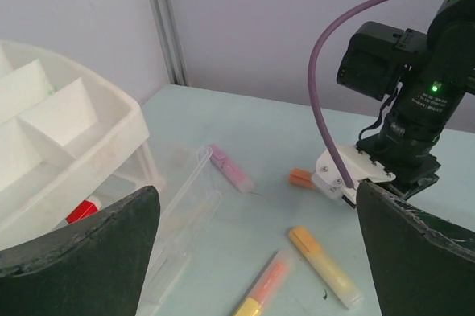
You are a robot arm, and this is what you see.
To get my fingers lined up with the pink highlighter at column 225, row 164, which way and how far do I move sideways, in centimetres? left 5.0 centimetres
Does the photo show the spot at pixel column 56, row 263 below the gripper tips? yes
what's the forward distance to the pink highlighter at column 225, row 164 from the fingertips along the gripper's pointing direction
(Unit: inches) 9.7 inches
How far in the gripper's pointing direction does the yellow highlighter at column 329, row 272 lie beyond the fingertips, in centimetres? 6.1 centimetres
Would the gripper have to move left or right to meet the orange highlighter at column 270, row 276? right
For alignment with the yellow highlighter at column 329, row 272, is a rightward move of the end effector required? yes
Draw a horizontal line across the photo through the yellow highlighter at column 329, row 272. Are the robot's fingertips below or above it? above
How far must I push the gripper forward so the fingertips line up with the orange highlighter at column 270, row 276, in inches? 2.3 inches
